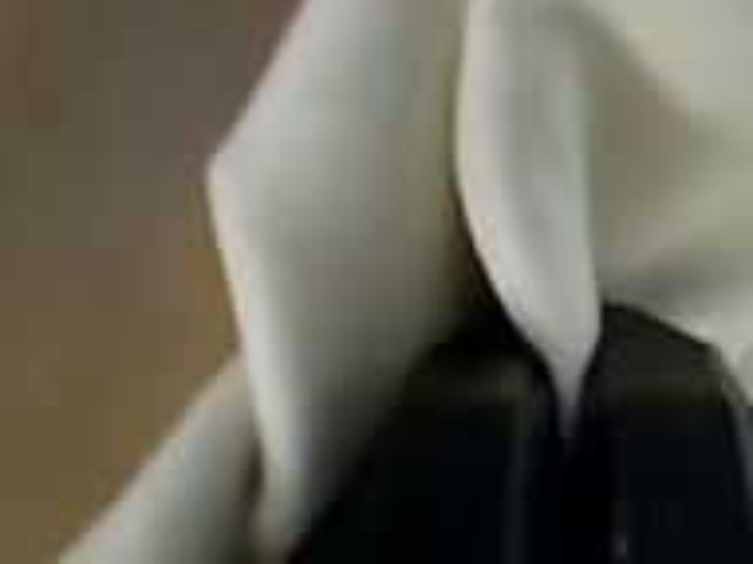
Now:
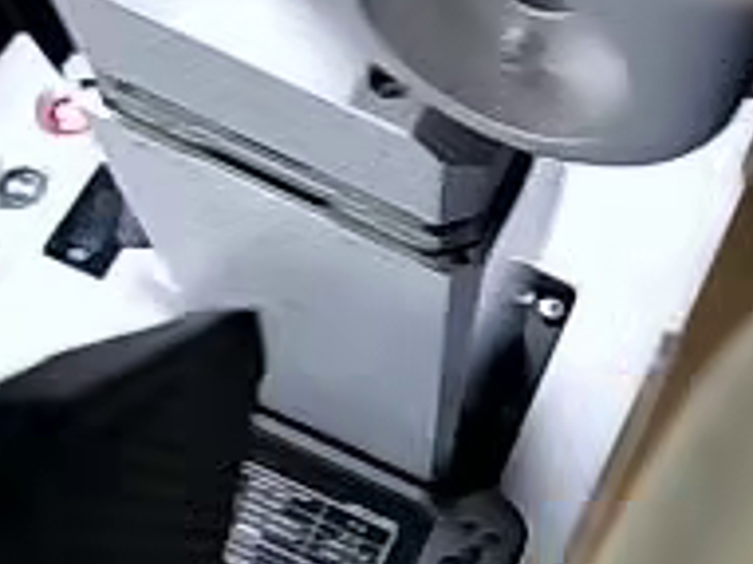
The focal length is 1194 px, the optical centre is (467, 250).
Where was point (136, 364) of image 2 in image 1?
on the gripper
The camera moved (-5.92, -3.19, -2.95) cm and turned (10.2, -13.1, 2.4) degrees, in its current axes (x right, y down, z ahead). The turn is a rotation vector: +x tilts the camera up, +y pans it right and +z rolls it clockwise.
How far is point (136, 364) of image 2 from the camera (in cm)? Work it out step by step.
Same point in image 1: it moves with the camera, so can't triangulate
Estimated depth ≈ 8.2 cm
